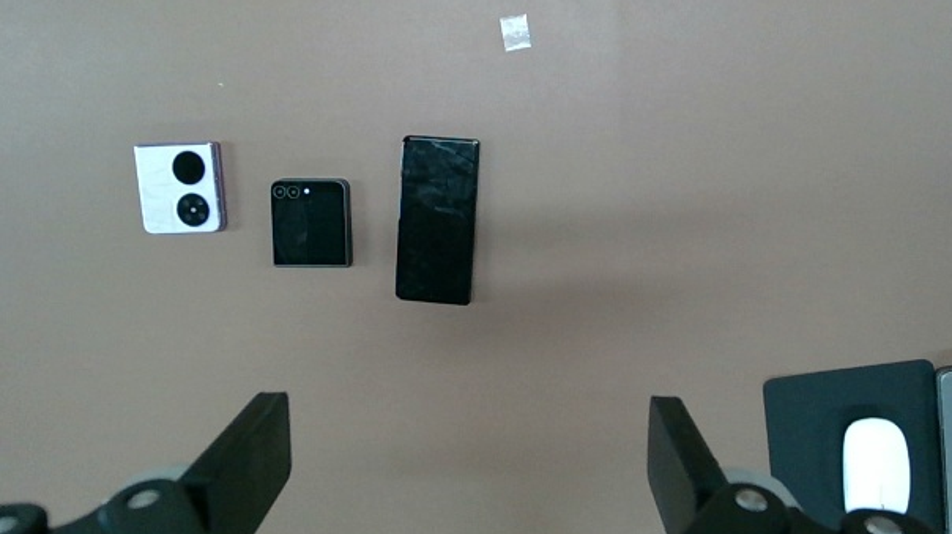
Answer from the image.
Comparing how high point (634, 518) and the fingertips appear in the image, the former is lower.
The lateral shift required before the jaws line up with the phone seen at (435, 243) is 2in left.
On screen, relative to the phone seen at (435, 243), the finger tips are lower.
